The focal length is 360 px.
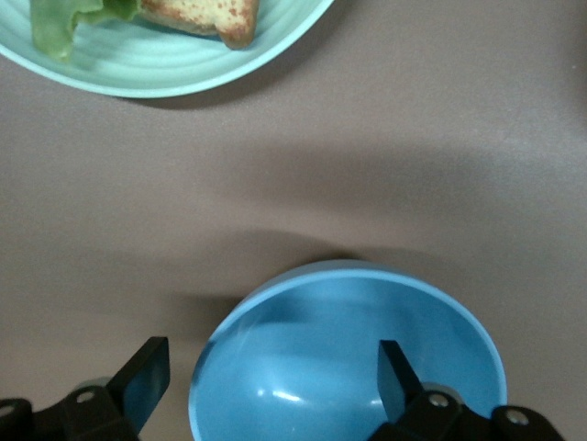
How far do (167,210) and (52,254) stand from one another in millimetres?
69

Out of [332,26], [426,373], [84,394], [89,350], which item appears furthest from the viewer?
[89,350]

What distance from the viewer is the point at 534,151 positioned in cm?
17.6

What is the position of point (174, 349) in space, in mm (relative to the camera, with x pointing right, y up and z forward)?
(-70, -72, 205)

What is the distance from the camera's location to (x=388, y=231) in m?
0.186

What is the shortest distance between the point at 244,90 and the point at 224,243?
7.8cm

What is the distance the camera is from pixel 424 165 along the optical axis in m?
0.178

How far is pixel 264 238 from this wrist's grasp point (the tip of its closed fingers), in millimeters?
60

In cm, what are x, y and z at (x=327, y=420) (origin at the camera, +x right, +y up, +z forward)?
(1.8, -10.9, 19.8)

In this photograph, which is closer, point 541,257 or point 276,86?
point 276,86

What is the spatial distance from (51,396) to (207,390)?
123mm

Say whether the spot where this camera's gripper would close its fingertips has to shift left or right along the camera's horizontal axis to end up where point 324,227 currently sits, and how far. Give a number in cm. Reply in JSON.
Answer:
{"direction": "right", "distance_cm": 2.5}

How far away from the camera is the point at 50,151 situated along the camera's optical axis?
176 mm

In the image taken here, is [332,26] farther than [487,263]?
No

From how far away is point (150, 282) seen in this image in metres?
0.194

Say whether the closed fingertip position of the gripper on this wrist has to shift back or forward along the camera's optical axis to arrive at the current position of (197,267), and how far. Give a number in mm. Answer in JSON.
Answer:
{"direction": "forward", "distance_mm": 28}

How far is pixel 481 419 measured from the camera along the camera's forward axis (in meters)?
0.103

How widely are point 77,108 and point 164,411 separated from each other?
7.00 inches

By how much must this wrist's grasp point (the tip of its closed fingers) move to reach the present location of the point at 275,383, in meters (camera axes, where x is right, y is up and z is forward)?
(-0.001, -0.027, 0.034)

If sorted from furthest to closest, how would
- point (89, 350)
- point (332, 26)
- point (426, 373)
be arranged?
point (89, 350) > point (426, 373) > point (332, 26)

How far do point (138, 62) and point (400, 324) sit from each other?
0.182 metres

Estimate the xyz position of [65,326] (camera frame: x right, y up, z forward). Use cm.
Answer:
(-13.2, -5.8, 20.2)

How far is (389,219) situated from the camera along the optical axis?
185mm

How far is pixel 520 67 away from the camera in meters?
0.166

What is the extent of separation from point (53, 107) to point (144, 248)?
8.1 centimetres

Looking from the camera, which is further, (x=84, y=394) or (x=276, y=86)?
(x=276, y=86)

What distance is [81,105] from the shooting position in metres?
0.171
